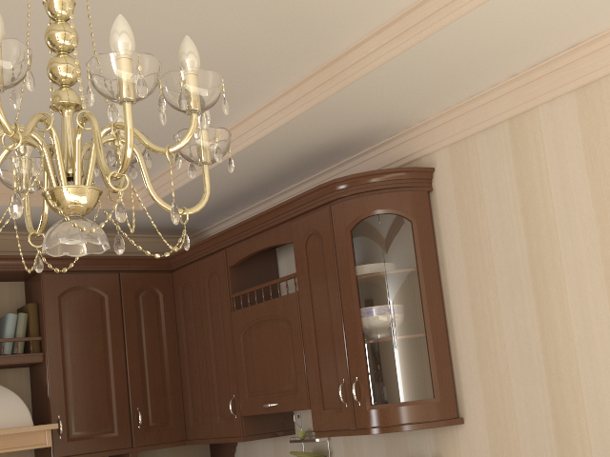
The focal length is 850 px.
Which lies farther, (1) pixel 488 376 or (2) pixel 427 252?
(2) pixel 427 252

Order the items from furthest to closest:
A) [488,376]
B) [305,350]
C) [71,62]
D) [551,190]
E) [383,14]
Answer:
[305,350] → [488,376] → [551,190] → [383,14] → [71,62]

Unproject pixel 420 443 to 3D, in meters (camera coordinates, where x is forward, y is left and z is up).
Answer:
(3.42, -0.48, -0.88)

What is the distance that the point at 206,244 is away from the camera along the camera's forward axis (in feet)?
14.2

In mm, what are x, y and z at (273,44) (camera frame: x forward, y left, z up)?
(2792, 102, 599)

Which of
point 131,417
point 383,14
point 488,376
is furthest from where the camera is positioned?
point 131,417

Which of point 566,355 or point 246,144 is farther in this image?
point 246,144

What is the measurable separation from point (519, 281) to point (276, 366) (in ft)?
4.16

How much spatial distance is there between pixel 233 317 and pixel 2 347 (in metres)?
1.13

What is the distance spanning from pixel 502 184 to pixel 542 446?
0.95m

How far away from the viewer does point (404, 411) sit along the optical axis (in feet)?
10.4

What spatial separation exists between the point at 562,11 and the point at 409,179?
1022 mm

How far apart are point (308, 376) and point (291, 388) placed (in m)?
0.16

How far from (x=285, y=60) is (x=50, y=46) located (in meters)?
1.63

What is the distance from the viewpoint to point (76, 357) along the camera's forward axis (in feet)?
14.1

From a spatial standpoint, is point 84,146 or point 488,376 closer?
point 84,146

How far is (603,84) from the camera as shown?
2736 millimetres

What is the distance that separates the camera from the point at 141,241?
4938mm

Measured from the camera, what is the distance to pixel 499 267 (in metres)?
3.09

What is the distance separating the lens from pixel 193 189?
13.4ft

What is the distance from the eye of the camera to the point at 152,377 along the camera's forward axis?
14.7 feet

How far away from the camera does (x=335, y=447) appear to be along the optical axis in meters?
3.91

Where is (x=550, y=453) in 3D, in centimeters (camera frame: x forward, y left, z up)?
(286, -85, -78)
